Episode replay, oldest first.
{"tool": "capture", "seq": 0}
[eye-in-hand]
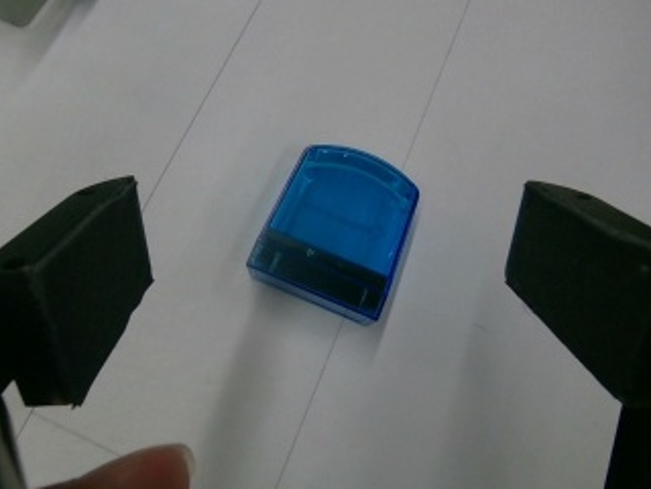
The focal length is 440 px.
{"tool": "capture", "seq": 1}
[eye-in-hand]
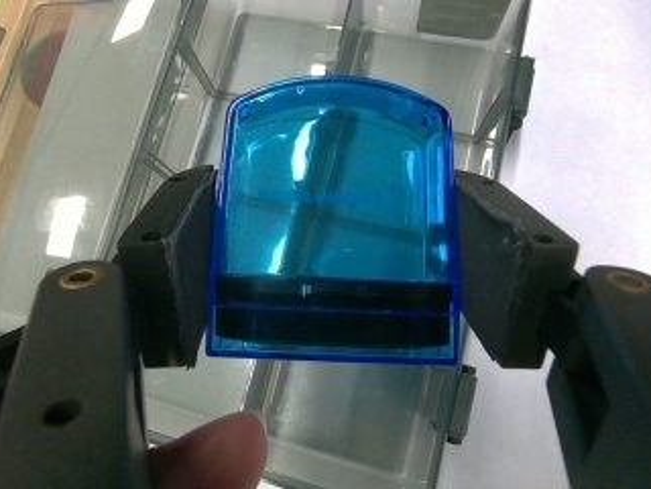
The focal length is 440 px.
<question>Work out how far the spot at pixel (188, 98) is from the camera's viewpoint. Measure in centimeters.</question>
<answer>approximately 21.3 cm</answer>
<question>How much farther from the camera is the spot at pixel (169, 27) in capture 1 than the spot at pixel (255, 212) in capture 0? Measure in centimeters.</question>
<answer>3.7 cm</answer>
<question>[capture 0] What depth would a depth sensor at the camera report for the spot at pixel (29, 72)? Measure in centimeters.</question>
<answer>approximately 19.1 cm</answer>
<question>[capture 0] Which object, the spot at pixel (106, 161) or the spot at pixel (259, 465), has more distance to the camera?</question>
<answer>the spot at pixel (106, 161)</answer>
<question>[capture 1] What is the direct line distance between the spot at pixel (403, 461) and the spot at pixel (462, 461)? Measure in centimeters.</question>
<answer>approximately 2.3 cm</answer>
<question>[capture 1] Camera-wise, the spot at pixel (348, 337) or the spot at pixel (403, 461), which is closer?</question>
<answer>the spot at pixel (348, 337)</answer>
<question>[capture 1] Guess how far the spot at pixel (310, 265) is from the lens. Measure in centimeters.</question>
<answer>approximately 9.4 cm</answer>
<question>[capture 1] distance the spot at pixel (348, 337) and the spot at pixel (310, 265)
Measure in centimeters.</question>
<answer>approximately 1.7 cm</answer>
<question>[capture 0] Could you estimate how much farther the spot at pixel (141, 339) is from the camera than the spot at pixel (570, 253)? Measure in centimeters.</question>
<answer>approximately 8.1 cm</answer>
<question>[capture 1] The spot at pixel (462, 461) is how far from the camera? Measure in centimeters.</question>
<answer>approximately 17.5 cm</answer>
